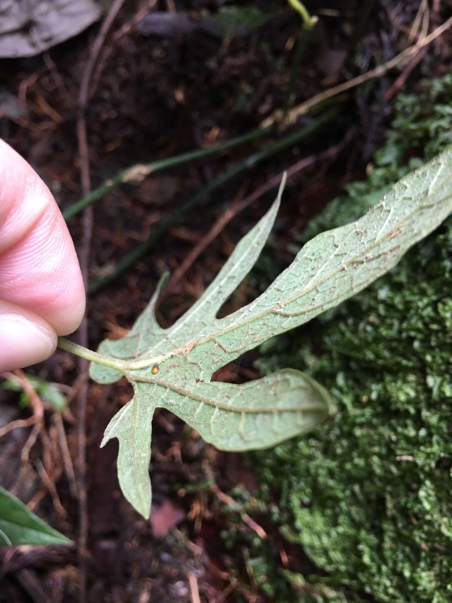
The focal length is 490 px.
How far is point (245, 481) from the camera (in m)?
0.137
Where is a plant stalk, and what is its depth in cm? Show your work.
Pixel: (204, 193)
Edge pixels: (88, 287), (335, 108)
Size in the image = √((335 − 88)² + (287 − 108)²) = 305 px
Actual size ≈ 9.2 cm
Distance from the camera = focal length × actual size / size in the image = 490 × 9.2 / 305 = 14.8 cm
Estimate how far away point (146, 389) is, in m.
0.092
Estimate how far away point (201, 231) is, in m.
0.158
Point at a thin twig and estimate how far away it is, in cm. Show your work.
Pixel: (85, 274)
Edge pixels: (81, 599), (119, 0)
Size in the image = √((119 − 81)² + (599 − 0)²) = 600 px
Actual size ≈ 18.7 cm
Distance from the camera = focal length × actual size / size in the image = 490 × 18.7 / 600 = 15.3 cm
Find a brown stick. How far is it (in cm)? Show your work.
Pixel: (244, 204)
Edge pixels: (164, 289), (349, 132)
Size in the image = √((349 − 164)² + (289 − 132)²) = 243 px
Actual size ≈ 7.5 cm
Distance from the camera = focal length × actual size / size in the image = 490 × 7.5 / 243 = 15.1 cm
